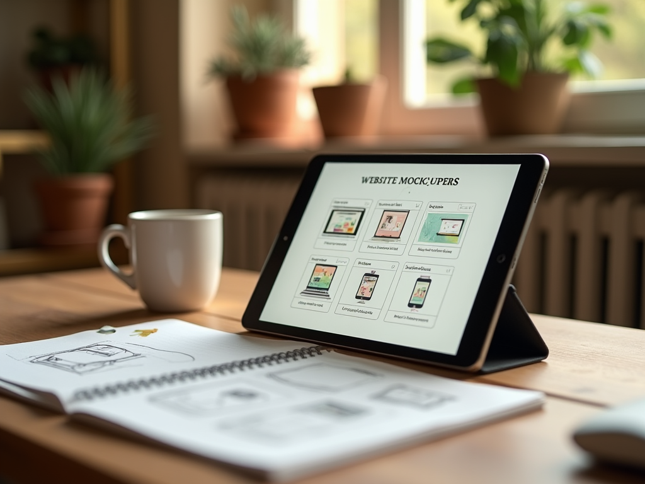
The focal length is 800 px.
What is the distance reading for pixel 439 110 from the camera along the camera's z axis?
204 centimetres

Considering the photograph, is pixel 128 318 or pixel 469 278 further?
pixel 128 318

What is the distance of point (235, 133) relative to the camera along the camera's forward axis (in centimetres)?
219

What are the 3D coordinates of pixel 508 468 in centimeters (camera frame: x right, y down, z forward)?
(11, 13, 47)

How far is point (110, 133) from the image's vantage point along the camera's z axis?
6.98 ft

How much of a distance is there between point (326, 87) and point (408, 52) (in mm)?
261

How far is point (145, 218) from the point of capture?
3.20ft

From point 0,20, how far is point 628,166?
5.68 ft

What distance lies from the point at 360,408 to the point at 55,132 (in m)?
1.73

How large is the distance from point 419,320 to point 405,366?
5cm

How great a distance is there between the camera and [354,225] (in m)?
0.84

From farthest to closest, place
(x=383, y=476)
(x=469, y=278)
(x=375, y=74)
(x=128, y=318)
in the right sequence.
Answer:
(x=375, y=74) → (x=128, y=318) → (x=469, y=278) → (x=383, y=476)

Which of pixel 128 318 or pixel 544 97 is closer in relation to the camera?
pixel 128 318

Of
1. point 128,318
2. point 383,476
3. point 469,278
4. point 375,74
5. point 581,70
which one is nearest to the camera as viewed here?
point 383,476

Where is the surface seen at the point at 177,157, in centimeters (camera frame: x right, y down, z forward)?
(-42, -24, 231)

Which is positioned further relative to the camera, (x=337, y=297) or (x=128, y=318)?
(x=128, y=318)

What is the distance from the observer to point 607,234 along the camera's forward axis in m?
1.53

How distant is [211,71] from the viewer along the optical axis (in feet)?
6.86

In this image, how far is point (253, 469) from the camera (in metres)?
0.45

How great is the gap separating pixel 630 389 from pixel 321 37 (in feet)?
6.16

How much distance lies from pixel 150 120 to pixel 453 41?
98 cm

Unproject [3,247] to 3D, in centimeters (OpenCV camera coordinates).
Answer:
(-82, 1, 206)

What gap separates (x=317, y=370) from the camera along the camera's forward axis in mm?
656
